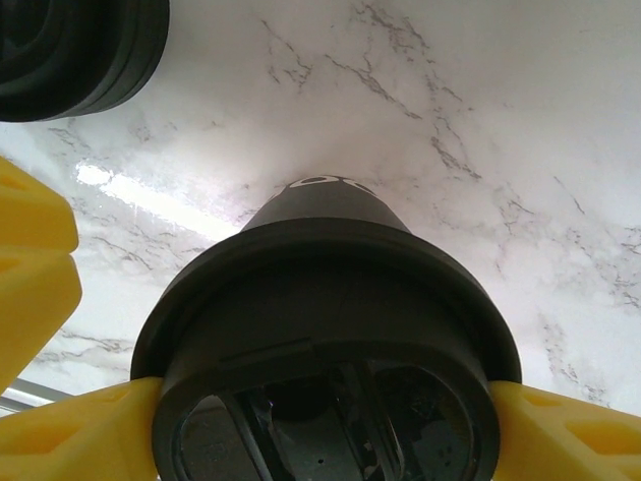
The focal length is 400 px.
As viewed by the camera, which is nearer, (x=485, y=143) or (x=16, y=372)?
(x=16, y=372)

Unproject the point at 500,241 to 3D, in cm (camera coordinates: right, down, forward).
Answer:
(8.7, 0.0, 19.3)

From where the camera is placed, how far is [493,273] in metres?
0.199

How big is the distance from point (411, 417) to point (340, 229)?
0.125 ft

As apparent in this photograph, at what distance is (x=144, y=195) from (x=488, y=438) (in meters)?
0.169

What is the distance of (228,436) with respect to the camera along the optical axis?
0.074 metres

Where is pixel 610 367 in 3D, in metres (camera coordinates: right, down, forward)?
(0.163, 0.071, 0.221)

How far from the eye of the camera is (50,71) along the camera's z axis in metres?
0.121

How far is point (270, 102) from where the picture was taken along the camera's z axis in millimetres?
169

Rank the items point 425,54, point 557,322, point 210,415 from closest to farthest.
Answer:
point 210,415 → point 425,54 → point 557,322

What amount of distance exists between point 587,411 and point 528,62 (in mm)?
142

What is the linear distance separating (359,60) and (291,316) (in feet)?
0.426

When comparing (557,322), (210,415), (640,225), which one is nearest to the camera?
(210,415)

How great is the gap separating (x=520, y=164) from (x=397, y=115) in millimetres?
60

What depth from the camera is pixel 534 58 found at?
0.530 ft

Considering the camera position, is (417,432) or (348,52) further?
(348,52)

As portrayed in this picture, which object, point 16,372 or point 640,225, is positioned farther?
point 640,225

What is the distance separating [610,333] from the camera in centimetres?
21.2

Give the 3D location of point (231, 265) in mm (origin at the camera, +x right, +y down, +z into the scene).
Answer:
(-17, 5, 77)

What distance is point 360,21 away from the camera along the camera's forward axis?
157 mm

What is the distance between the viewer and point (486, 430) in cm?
7.5

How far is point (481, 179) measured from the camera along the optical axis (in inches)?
7.13

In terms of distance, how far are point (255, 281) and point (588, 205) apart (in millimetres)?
177
